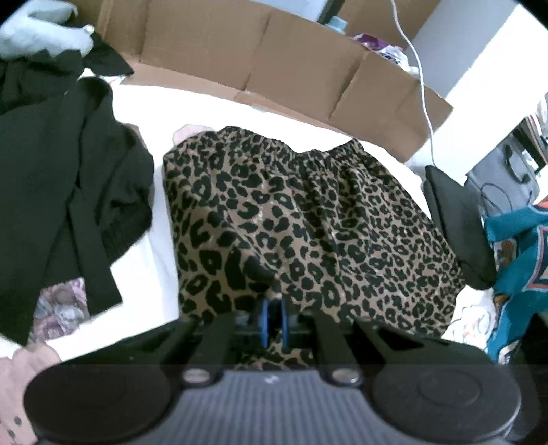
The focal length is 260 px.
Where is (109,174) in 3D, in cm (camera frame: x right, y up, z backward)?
(-16.9, 6.9, -21.2)

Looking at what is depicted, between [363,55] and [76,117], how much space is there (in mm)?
497

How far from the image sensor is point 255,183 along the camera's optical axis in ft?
1.096

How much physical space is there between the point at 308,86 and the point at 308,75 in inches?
1.00

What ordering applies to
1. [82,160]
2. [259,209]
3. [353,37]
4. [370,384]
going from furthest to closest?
[353,37] > [259,209] > [82,160] > [370,384]

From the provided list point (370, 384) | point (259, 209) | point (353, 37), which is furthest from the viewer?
point (353, 37)

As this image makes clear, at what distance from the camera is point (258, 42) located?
411 mm

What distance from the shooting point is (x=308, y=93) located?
0.483 m

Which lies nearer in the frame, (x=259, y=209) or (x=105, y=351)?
(x=105, y=351)

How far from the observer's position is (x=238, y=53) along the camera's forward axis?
42.8cm

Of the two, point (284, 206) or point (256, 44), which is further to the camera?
point (256, 44)

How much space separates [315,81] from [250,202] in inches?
13.63

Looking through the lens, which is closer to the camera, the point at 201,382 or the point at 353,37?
the point at 201,382

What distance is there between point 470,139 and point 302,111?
0.425m

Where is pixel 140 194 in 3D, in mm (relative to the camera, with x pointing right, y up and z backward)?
(-141, 50, -238)

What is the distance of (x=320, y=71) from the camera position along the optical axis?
0.436 m

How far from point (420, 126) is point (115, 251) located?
1.983 ft

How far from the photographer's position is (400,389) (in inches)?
1.97

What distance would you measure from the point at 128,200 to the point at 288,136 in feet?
0.969

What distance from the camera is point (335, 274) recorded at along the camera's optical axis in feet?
0.962

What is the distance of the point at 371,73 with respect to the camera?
0.403m

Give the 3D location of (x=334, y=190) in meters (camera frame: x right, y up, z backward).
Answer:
(0.089, 0.077, -0.363)

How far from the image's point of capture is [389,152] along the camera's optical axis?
0.541 meters
